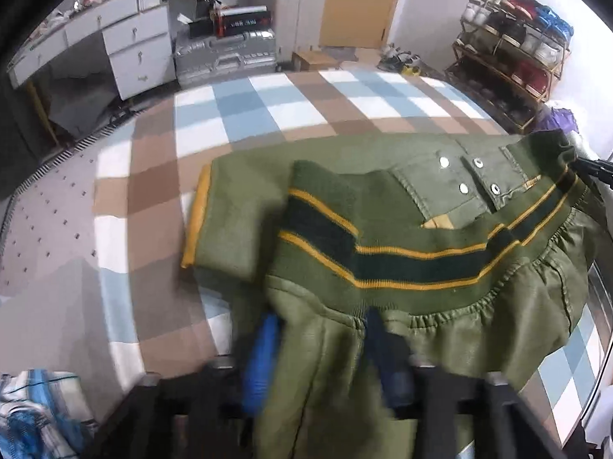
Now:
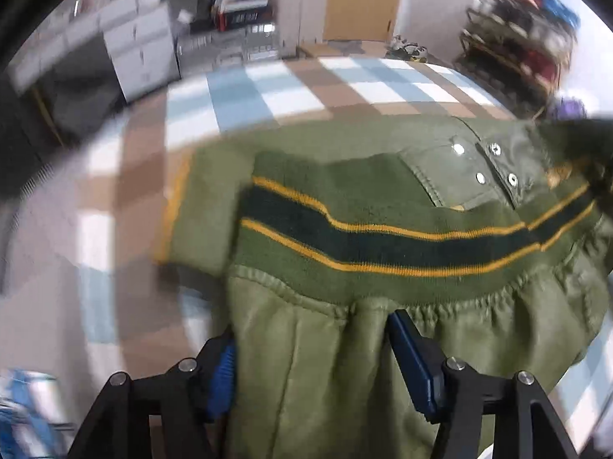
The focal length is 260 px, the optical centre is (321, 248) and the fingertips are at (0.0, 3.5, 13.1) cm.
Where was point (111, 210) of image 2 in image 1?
[125, 214]
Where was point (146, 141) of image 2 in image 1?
[156, 148]
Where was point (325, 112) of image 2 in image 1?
[328, 127]
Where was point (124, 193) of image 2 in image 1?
[137, 198]
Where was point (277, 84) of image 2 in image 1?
[281, 97]
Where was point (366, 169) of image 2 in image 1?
[365, 184]
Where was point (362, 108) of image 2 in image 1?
[362, 124]
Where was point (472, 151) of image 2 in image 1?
[456, 164]
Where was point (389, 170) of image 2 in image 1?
[384, 185]
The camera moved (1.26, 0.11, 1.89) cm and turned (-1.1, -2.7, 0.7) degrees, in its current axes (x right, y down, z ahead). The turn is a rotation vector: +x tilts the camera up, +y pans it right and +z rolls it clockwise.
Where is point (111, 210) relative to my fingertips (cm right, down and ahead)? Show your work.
In image 1: (125, 214)
Lens distortion: too large to triangulate
Estimated depth: about 14.9 cm
Right of the camera: about -16.1 cm
Down from the camera: about -3.0 cm
Offset = (right, down, depth) - fingertips = (-16.1, -3.0, 14.9) - (0.0, 3.5, 13.1) = (-16.1, -6.5, 1.8) cm
Between the fingers? no
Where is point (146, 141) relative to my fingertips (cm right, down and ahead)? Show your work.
In image 1: (156, 148)
Lens distortion: too large to triangulate
Estimated depth: about 19.1 cm
Right of the camera: about -16.8 cm
Down from the camera: about -10.3 cm
Offset = (right, down, depth) - fingertips = (-16.8, -10.3, 19.1) - (0.0, 3.5, 13.1) = (-16.8, -13.8, 6.0) cm
Between the fingers? no
